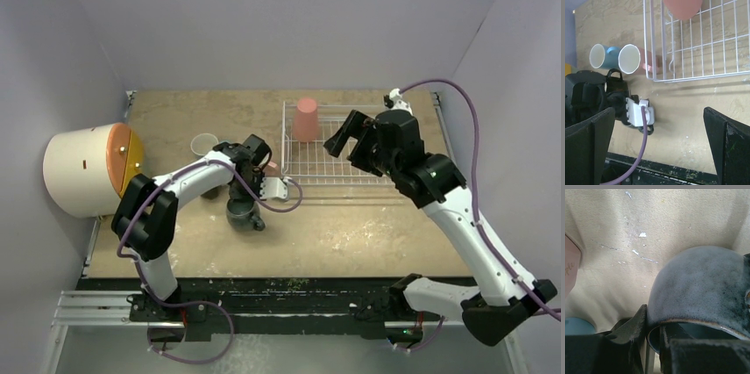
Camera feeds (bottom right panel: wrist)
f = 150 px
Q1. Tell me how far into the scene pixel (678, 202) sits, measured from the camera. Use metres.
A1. That's 0.128 metres.

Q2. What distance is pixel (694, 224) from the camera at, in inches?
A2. Looks like 5.4 inches.

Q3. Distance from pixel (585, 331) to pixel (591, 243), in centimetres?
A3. Best guess: 15.6 centimetres.

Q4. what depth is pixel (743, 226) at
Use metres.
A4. Looks like 0.133 metres.

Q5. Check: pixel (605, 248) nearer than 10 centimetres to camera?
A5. no

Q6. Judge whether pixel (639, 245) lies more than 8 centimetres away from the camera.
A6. yes

